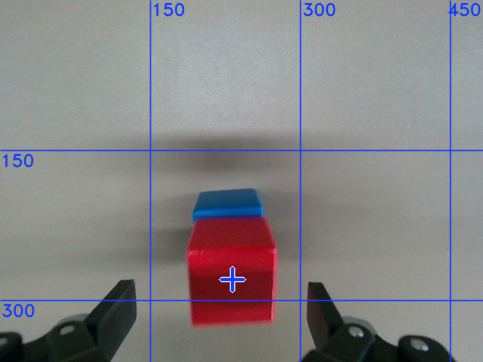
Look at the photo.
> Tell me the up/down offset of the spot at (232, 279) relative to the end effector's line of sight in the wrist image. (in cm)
0.5 cm up
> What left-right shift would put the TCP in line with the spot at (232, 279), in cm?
0.4 cm right
